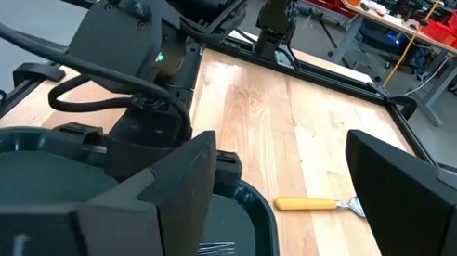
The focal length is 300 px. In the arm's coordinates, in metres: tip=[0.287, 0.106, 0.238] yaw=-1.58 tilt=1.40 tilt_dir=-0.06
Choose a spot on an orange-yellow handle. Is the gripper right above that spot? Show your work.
Orange-yellow handle: at (285, 203)
Where the gripper would land: below the image
Gap right in the image: about 0.115 m
Gap up in the image: about 0.183 m
Image right, in the arm's axes = (cos(yaw), sin(yaw)) = (cos(-1.58), sin(-1.58)) = (-0.009, -1.000)
Image up, in the arm's axes = (-sin(yaw), cos(yaw)) = (1.000, -0.009)
Move = gap right * image right + gap up * image up = 0.115 * (-0.009, -1.000) + 0.183 * (1.000, -0.009) = (0.182, -0.117) m
Goal = tip + move = (0.287, 0.106) + (0.182, -0.117) = (0.469, -0.011) m
Length of the move = sqrt(0.182^2 + (-0.117)^2) = 0.216 m
Lined up (within 0.02 m)? 0.216 >= 0.02, so no
